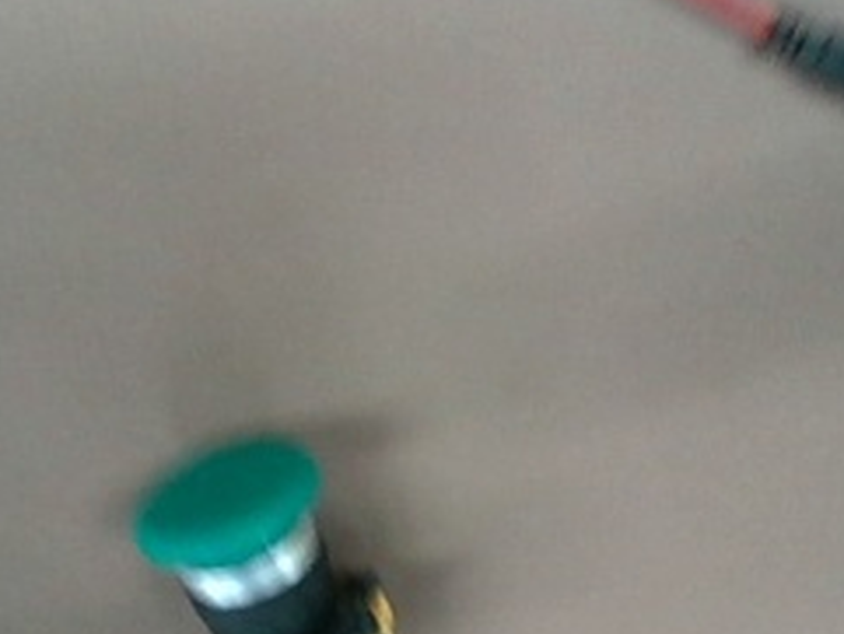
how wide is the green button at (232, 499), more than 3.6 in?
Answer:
Nope
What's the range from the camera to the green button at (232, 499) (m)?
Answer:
The depth is 0.26 m.
